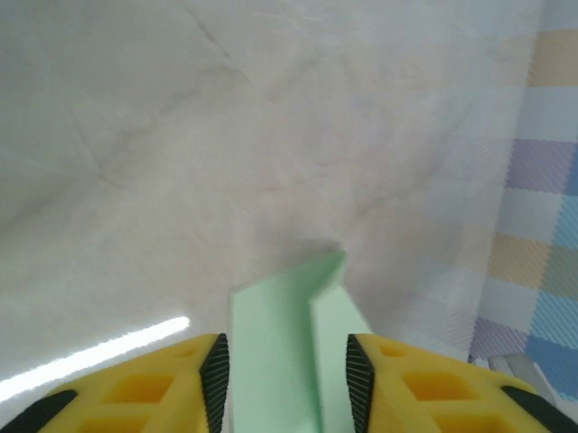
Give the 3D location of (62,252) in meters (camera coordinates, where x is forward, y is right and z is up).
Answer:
(0.116, -0.073, -0.011)

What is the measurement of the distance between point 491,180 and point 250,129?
1.545 ft

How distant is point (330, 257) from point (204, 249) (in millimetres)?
104

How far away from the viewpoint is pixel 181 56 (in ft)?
0.433

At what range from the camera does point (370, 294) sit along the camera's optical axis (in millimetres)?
293

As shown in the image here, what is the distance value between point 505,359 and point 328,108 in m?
0.194

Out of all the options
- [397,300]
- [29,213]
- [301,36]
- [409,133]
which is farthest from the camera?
[397,300]

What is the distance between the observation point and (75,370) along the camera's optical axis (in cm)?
12.7

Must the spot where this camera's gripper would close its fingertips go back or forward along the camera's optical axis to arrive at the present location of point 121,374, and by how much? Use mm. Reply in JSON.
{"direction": "back", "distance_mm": 25}

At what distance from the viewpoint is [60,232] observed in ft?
0.374

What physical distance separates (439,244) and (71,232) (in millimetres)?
373

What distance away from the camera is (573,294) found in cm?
60.5

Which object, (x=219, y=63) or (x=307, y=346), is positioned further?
(x=307, y=346)

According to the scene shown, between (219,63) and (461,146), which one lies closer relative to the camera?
(219,63)

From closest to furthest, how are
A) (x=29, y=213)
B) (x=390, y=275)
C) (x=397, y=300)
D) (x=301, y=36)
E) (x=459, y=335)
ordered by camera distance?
(x=29, y=213)
(x=301, y=36)
(x=390, y=275)
(x=397, y=300)
(x=459, y=335)

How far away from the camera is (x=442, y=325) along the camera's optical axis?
479 millimetres

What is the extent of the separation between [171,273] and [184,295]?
1.4cm

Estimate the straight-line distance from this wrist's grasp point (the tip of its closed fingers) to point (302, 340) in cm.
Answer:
14.8

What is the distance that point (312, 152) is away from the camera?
199 mm

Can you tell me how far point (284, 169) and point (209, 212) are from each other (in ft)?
0.166

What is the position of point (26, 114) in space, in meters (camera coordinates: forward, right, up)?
(0.101, -0.074, 0.030)

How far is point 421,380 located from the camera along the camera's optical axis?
0.226ft

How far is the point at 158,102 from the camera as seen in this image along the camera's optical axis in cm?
12.9

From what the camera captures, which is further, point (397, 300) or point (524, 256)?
point (524, 256)

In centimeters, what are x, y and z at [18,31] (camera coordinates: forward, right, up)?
(9.6, -7.3, 5.1)

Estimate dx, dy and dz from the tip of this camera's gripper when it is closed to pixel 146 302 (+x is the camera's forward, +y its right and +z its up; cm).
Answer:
(5.0, -5.6, 0.1)

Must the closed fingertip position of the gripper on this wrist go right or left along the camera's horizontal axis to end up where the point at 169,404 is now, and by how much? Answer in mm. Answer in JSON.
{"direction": "left", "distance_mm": 20}
